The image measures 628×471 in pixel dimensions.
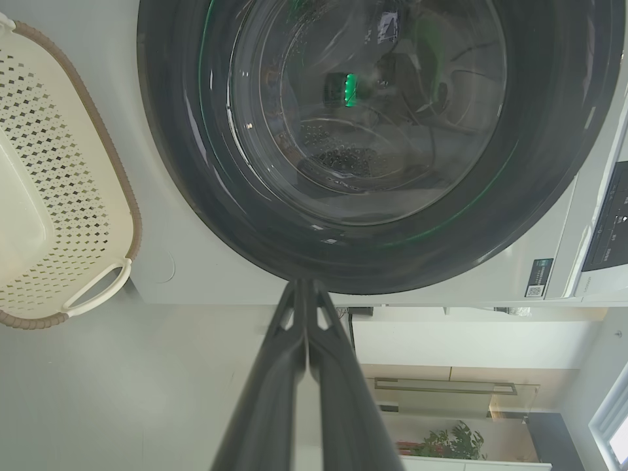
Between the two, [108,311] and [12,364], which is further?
[108,311]

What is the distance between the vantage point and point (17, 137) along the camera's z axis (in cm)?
37.3

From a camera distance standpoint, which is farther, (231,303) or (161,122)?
(231,303)

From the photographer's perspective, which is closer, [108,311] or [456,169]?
[456,169]

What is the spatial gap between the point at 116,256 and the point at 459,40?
0.504 metres

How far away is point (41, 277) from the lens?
1.385ft

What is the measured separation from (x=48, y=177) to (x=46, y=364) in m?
0.284

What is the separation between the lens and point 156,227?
462 mm

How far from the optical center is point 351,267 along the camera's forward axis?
0.441 m

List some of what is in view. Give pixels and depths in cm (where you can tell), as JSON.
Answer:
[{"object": "door", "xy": [174, 131], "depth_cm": 37.2}, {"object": "control panel", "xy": [625, 216]}]

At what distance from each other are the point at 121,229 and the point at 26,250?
0.139m

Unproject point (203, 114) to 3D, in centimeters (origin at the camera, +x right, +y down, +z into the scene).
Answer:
(-13.5, -14.9, 39.2)

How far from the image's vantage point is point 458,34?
0.347 meters

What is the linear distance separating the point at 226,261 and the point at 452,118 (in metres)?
0.357

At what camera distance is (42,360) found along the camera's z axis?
0.445 metres

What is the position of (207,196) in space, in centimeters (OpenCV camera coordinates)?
(-13.5, -4.9, 40.4)

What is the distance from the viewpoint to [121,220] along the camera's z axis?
44.4cm

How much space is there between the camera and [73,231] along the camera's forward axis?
0.427 metres
